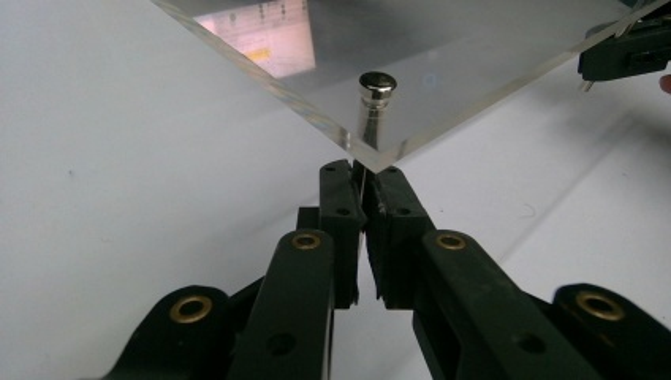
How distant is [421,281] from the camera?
78mm

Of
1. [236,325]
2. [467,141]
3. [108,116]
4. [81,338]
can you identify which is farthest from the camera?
[467,141]

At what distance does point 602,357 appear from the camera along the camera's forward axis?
0.05 metres

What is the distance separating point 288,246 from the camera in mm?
73

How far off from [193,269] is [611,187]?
248 millimetres

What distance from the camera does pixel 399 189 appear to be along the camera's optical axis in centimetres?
9.3

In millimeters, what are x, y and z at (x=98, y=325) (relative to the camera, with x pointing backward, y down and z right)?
(-113, 45, -78)

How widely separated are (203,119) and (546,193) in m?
0.19

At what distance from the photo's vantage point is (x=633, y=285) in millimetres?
178

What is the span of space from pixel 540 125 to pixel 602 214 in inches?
2.74

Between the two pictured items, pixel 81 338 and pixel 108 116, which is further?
pixel 108 116

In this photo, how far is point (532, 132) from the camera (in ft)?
0.75

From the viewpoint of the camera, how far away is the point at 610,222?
0.655ft

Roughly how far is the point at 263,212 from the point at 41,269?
7.9cm

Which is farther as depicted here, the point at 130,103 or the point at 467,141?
the point at 467,141

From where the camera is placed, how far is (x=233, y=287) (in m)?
0.13

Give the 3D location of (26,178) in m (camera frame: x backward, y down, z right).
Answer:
(-0.133, -0.005, -0.121)

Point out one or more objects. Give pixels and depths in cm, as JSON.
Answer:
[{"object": "metal standoff pin", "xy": [372, 119], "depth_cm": 8.8}]
